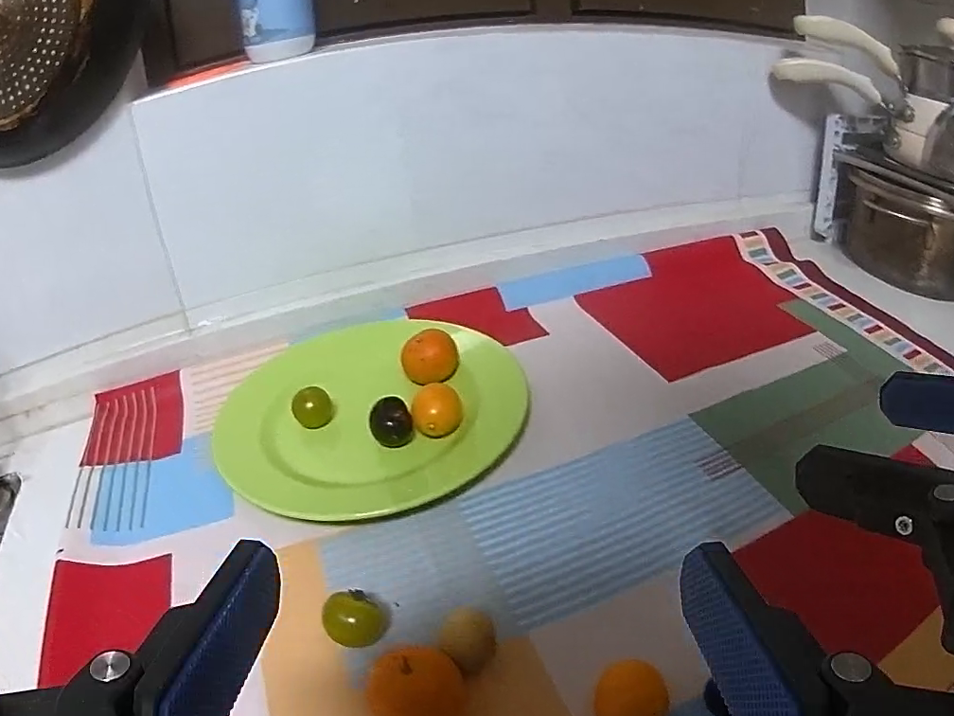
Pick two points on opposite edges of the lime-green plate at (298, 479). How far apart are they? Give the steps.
Actual size ≈ 21.4 cm
Edges: (213, 455), (528, 388)
Apparent size = sqrt((528 - 213)^2 + (455 - 388)^2) = 322 px
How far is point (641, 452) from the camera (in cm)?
35.1
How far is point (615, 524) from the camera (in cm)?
30.6
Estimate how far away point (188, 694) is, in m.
0.071
